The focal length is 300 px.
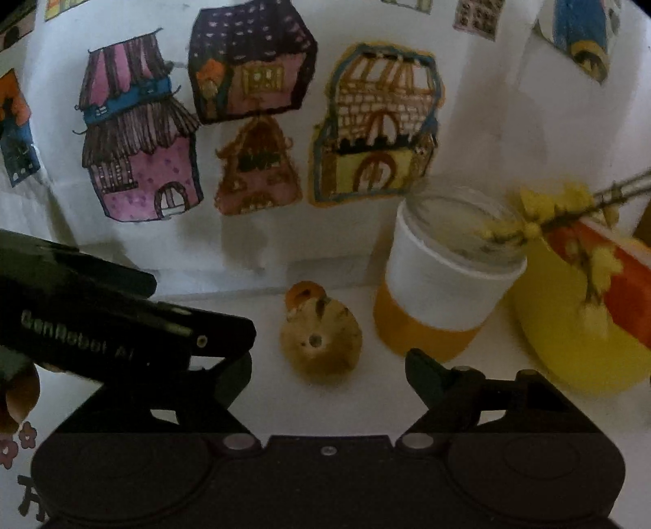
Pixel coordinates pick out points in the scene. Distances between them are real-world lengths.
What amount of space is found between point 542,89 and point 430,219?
0.161 metres

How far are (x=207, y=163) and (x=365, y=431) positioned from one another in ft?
0.573

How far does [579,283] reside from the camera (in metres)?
0.131

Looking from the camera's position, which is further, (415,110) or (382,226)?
(382,226)

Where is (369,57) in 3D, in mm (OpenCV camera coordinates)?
(21, -116, 127)

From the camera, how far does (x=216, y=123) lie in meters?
0.128

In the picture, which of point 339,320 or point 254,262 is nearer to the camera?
point 339,320

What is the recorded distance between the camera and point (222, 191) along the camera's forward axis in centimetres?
15.5

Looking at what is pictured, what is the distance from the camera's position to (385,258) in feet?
0.777

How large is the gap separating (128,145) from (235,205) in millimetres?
73

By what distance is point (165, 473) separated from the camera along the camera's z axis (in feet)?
0.136

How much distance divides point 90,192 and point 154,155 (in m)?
0.055

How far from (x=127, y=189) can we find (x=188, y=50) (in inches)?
3.43

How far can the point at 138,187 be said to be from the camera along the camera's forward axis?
0.472ft

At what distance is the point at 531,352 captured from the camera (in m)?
0.213

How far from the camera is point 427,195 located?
0.565ft

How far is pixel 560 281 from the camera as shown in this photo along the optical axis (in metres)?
0.149

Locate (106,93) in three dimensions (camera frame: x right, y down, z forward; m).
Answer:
(-0.112, -0.095, 0.100)

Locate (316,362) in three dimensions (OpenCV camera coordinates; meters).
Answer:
(-0.007, 0.046, 0.167)

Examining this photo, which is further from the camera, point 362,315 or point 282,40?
point 362,315

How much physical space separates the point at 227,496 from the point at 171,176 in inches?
6.14
